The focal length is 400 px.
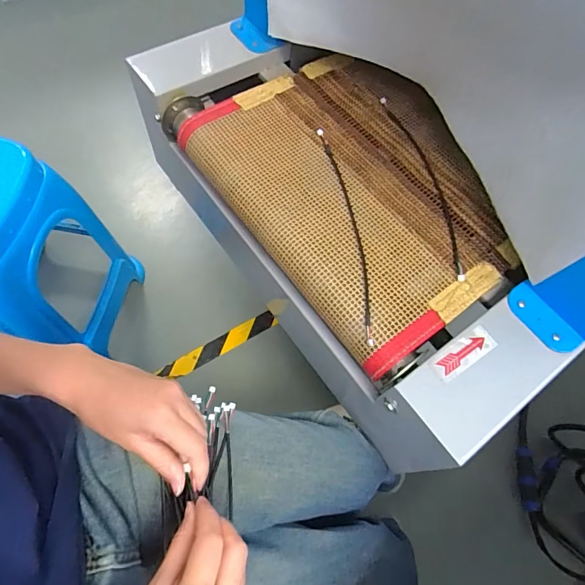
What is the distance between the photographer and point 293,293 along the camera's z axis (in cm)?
47.8

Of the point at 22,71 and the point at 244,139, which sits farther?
the point at 22,71

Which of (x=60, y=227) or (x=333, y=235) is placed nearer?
(x=333, y=235)

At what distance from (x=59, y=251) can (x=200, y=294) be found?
0.377m

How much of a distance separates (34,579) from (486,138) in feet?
1.814

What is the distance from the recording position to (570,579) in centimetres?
81.8

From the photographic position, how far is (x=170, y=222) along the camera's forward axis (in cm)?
113.6

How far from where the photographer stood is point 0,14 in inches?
59.26

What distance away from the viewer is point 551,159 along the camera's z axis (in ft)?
1.226

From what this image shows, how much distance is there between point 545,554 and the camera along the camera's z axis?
2.823 ft

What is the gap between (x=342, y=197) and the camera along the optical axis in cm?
48.2

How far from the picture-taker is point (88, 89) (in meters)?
1.619

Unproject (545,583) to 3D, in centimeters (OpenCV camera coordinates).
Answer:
(52.0, 59.8, 83.1)

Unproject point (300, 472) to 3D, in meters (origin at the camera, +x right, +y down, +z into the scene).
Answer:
(0.009, 0.200, 0.448)

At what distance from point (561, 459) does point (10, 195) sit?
1247mm

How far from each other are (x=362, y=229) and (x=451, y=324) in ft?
0.467

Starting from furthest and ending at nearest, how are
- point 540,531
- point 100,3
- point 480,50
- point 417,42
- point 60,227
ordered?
1. point 100,3
2. point 60,227
3. point 540,531
4. point 417,42
5. point 480,50

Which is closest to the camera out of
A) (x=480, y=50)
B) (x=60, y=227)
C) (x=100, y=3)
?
(x=480, y=50)

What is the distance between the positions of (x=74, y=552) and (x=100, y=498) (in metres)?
0.041

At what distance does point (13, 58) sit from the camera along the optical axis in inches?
61.21

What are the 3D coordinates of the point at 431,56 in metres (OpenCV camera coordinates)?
(0.159, -0.271, 0.465)

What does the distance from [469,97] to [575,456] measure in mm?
892
